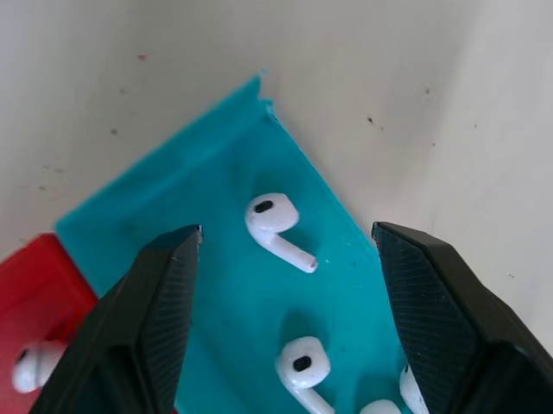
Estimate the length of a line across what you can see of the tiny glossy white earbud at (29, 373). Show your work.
Real size ≈ 1.8 cm
Endpoints: (20, 391), (48, 340)
Size in pixels = √((48 − 20)² + (391 − 340)²) = 58 px
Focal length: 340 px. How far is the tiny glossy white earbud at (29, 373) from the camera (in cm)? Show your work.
Distance = focal length × real size ÷ size in pixels = 340 × 1.8 ÷ 58 = 10.6 cm
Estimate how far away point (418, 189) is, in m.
0.14
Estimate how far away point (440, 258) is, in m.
0.07
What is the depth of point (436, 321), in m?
0.07
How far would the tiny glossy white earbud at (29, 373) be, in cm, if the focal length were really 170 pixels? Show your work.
Distance = focal length × real size ÷ size in pixels = 170 × 1.8 ÷ 58 = 5.3 cm
